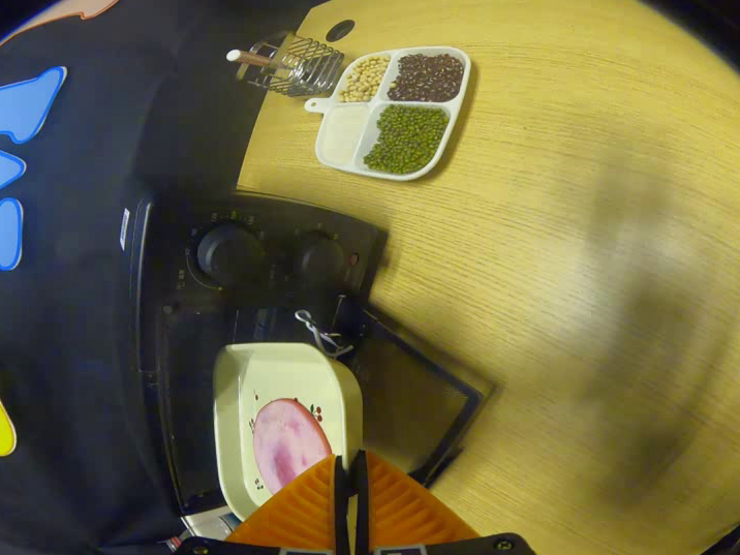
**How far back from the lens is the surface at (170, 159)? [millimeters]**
377 mm

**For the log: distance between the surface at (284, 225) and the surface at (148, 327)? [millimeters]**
110 mm

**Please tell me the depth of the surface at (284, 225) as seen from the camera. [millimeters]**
204 mm

